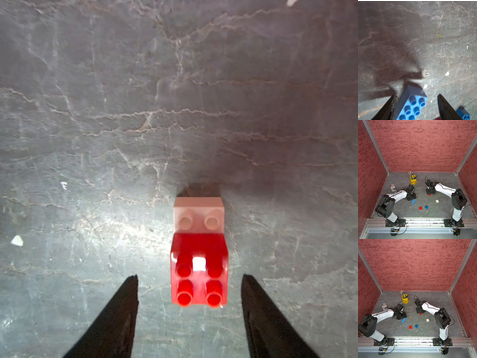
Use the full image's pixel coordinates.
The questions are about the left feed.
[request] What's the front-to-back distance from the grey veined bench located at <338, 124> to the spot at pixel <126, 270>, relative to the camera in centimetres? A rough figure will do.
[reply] approx. 3 cm
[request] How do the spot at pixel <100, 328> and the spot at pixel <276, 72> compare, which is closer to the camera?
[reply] the spot at pixel <100, 328>
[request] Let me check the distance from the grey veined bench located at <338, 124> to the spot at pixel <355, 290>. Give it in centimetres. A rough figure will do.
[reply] approx. 12 cm
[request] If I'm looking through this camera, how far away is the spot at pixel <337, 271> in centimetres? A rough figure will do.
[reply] approx. 15 cm
